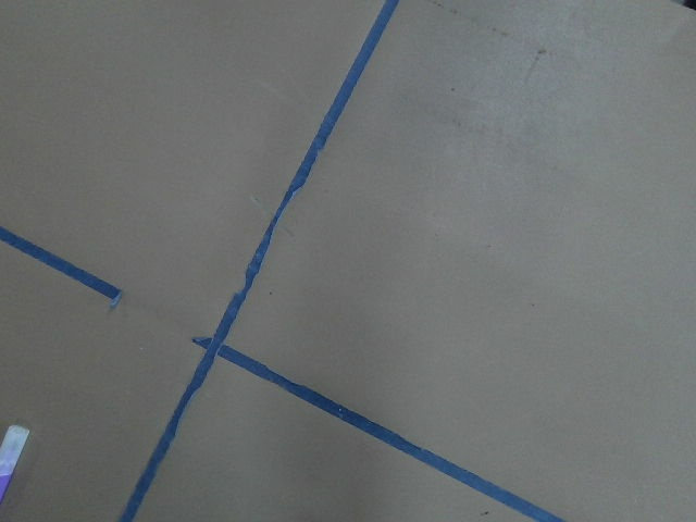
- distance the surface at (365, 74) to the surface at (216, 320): 23 centimeters
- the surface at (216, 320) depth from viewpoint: 40 centimeters
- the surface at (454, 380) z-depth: 39 centimeters
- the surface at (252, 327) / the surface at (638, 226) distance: 31 centimeters
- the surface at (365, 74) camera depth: 40 centimeters
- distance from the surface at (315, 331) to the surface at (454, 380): 11 centimeters
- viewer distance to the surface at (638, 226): 38 centimeters
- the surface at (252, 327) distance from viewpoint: 40 centimeters
